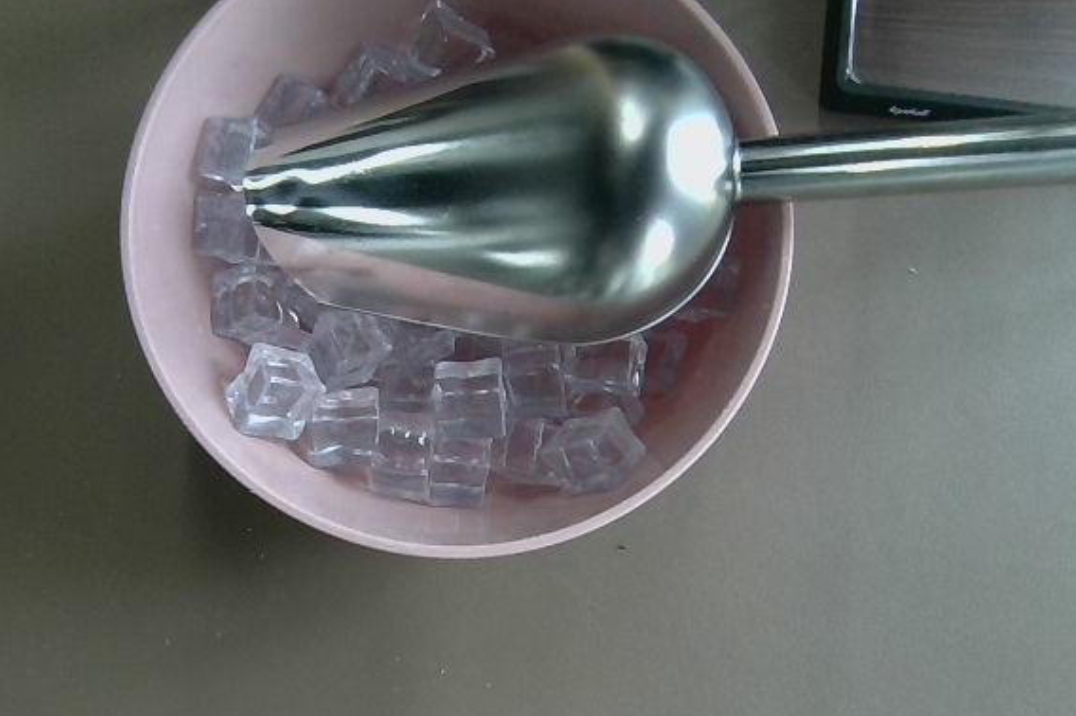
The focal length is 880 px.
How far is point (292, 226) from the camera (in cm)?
27.1
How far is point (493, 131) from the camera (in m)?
0.250
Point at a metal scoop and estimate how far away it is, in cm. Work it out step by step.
Location: (546, 196)
Opposite edges: (634, 38), (700, 287)
Apparent size = √((700 - 634)² + (287 - 38)²) = 258 px
Actual size ≈ 7.3 cm
Distance = focal length · actual size / apparent size = 880 · 7.3 / 258 = 24.9 cm
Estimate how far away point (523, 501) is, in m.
0.302
